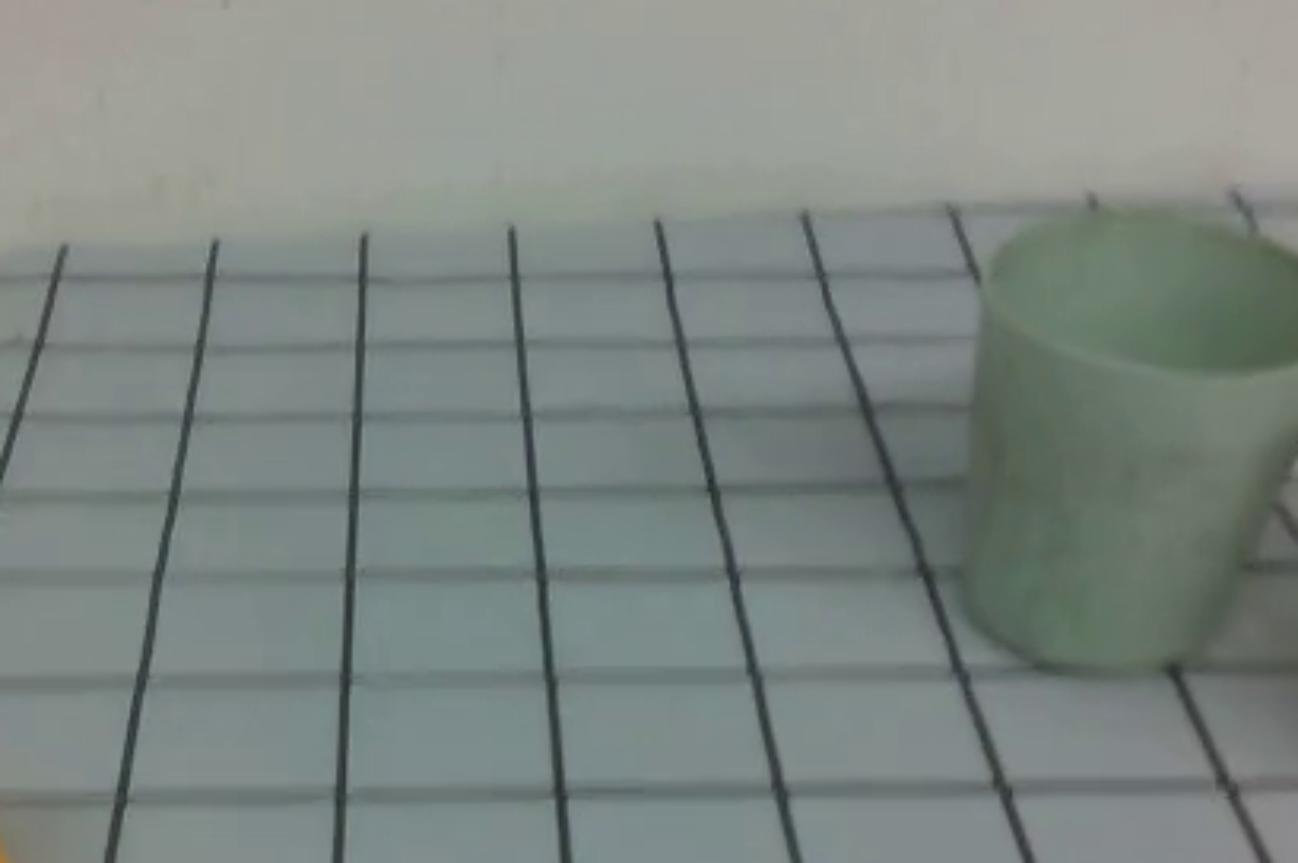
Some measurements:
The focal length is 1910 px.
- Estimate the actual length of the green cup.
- 10.2 cm
